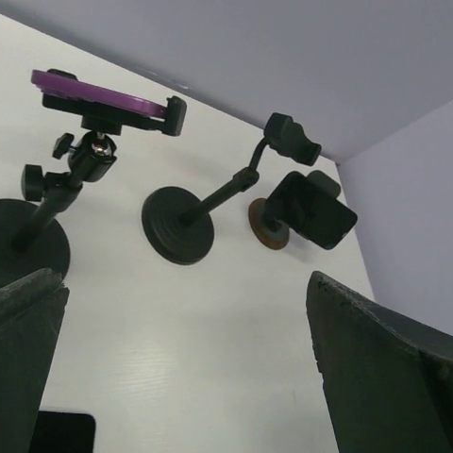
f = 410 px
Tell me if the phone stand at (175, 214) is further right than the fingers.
No.

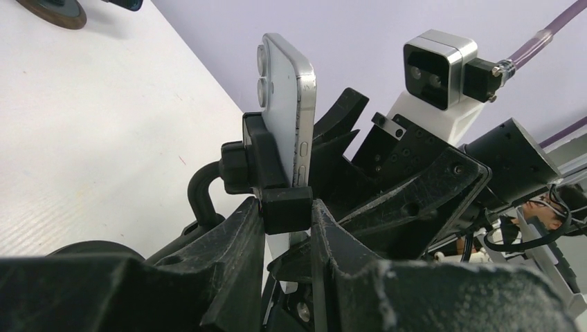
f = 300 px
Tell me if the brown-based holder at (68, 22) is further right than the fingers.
No.

